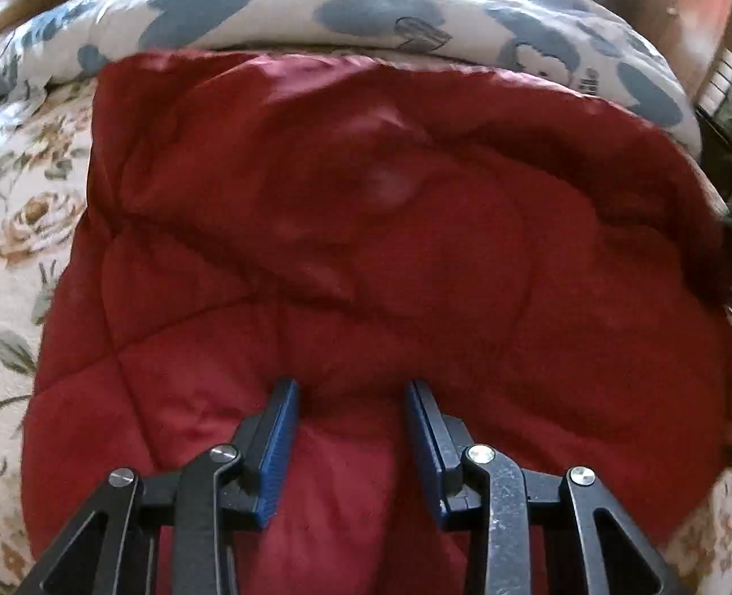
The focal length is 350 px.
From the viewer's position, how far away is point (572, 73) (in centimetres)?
53.3

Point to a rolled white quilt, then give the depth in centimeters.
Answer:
(311, 16), 44.9 centimeters

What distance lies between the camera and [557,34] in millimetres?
504

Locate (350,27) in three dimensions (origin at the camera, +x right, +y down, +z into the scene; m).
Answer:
(-0.021, -0.459, 0.467)

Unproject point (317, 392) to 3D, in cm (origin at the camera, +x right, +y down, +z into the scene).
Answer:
(-1.6, 3.3, 11.6)

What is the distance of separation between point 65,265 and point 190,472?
279mm

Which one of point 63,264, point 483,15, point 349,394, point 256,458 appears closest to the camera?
point 256,458

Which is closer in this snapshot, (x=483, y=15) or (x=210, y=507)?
(x=210, y=507)

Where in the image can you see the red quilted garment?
[368, 221]

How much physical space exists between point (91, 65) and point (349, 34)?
0.519 m

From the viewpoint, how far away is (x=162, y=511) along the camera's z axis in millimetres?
59

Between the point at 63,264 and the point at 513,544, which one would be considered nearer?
the point at 513,544

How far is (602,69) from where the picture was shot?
529mm

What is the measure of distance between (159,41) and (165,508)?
0.709 m

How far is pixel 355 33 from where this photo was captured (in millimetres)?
477

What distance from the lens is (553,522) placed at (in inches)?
2.56

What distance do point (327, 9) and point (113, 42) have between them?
1.390 ft

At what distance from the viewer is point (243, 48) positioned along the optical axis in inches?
19.21

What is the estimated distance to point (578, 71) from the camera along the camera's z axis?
0.530 meters
